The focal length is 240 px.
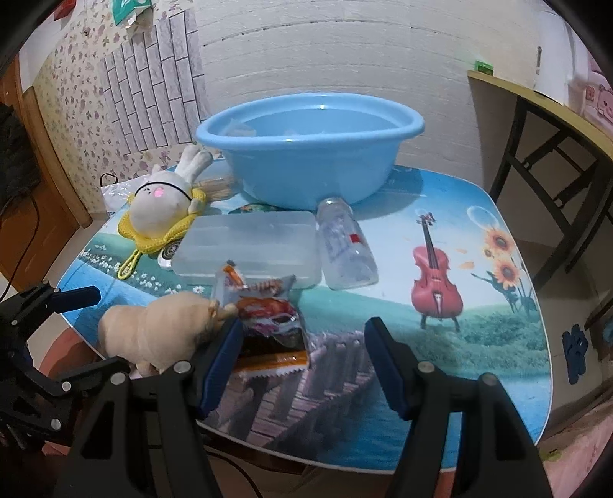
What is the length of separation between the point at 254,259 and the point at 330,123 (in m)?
0.273

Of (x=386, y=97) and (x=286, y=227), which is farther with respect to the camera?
(x=386, y=97)

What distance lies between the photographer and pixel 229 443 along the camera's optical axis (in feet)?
0.339

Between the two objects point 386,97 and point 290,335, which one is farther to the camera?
point 386,97

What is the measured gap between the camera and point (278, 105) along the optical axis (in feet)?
1.022

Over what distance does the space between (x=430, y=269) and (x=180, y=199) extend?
244 mm

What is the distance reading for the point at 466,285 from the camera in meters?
0.165

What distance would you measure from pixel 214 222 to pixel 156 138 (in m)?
1.020

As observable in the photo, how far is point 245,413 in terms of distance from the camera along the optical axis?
0.116 meters

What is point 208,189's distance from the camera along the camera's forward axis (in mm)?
279

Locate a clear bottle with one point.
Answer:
[345, 245]

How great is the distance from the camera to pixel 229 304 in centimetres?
13.9

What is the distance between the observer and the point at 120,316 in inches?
4.35

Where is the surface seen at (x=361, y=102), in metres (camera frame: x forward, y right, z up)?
(0.286, 0.084, 0.232)

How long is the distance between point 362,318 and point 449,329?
68mm

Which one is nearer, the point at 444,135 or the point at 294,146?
the point at 294,146

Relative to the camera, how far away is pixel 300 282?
169 millimetres

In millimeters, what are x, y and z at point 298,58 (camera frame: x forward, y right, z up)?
(538, -19, 625)
